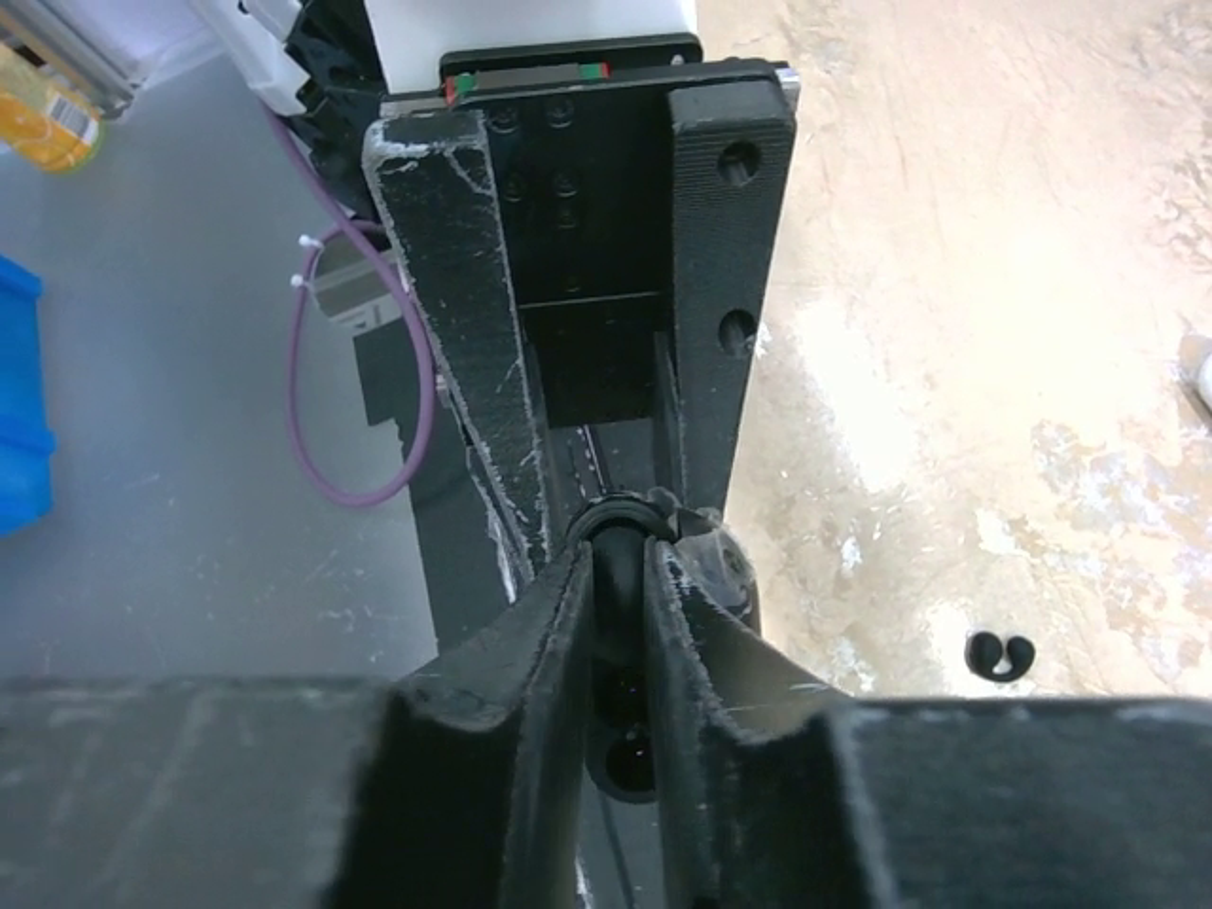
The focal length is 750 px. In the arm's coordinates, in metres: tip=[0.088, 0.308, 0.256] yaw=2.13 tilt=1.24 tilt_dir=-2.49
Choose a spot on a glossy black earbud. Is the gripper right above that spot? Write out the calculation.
Glossy black earbud: pixel (983, 656)
Spot straight below the gripper: (614, 555)
Offset right in the image ≈ 0.115 m
Offset up in the image ≈ 0.000 m
Image right, in the arm's axes = (cos(yaw), sin(yaw)) = (cos(2.13), sin(2.13)) = (-0.531, 0.848)
Image up, in the arm's axes = (-sin(yaw), cos(yaw)) = (-0.848, -0.531)
Move = offset right * image right + offset up * image up = 0.115 * (-0.531, 0.848) + 0.000 * (-0.848, -0.531) = (-0.061, 0.098) m
Goal = tip + move = (0.088, 0.308) + (-0.061, 0.098) = (0.027, 0.406) m
Distance to move = sqrt((-0.061)^2 + 0.098^2) = 0.115 m
Lined up (within 0.02 m)? 0.115 >= 0.02, so no
